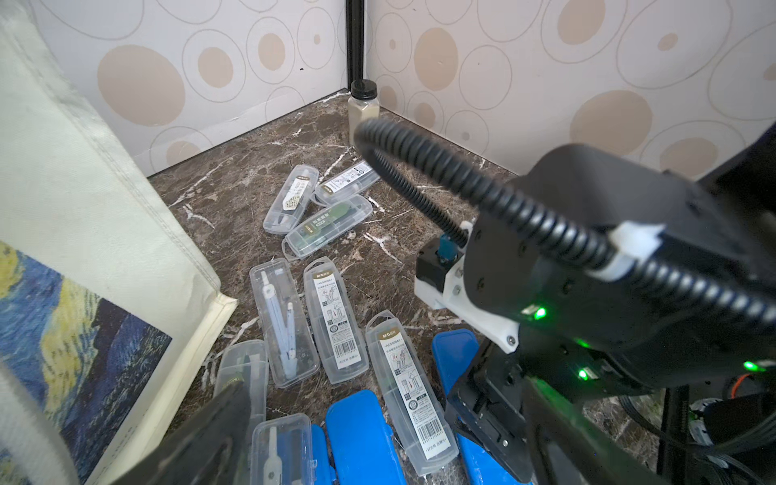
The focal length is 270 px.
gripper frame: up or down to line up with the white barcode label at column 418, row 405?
down
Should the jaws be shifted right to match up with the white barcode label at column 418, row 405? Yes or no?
yes
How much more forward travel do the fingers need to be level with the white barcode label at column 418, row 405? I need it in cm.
9.7 cm
